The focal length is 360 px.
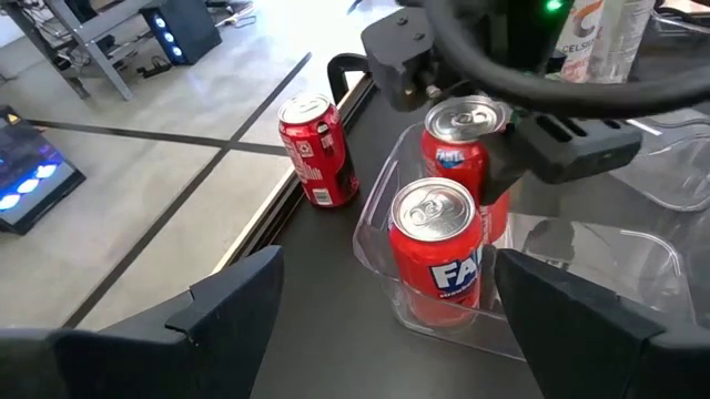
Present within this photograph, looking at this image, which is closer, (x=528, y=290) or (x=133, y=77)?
(x=528, y=290)

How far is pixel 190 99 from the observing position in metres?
2.50

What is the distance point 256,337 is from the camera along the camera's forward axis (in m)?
0.09

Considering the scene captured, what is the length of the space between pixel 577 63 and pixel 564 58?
0.23 meters

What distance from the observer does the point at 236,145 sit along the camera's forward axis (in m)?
2.01

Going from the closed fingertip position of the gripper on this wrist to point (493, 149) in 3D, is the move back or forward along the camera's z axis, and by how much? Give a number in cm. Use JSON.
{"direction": "forward", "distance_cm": 11.6}

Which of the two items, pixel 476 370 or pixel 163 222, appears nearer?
pixel 476 370

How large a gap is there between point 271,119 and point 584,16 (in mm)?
1936

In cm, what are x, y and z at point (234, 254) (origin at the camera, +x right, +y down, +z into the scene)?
(-13.5, 5.7, 39.1)

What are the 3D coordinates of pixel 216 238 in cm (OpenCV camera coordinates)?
(-61.6, 15.8, 155.9)

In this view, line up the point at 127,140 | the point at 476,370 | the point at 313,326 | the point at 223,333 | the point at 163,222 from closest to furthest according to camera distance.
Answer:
the point at 223,333 < the point at 476,370 < the point at 313,326 < the point at 163,222 < the point at 127,140

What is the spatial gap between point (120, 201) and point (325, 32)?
1.91 metres

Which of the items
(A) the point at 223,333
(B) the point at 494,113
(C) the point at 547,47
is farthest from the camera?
(B) the point at 494,113

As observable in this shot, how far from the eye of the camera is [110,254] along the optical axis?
5.367 feet

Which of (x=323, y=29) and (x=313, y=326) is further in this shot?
(x=323, y=29)

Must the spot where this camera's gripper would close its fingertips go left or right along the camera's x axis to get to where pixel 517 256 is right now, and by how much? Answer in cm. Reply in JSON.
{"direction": "right", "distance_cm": 3.3}

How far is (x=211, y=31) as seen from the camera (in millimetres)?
2940

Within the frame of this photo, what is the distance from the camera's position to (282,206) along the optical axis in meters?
0.43

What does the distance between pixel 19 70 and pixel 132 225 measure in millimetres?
3417

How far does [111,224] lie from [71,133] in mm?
1284

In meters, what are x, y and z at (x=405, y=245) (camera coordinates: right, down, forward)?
(0.030, 0.028, 0.232)

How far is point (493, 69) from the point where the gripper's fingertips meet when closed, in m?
0.08

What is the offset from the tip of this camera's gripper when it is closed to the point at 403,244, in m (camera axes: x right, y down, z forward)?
(0.019, 0.008, 0.123)

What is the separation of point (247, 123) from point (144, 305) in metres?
1.16

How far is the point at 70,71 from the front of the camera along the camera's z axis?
8.990 feet

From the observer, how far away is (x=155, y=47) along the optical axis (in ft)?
10.14

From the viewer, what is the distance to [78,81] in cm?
283.4
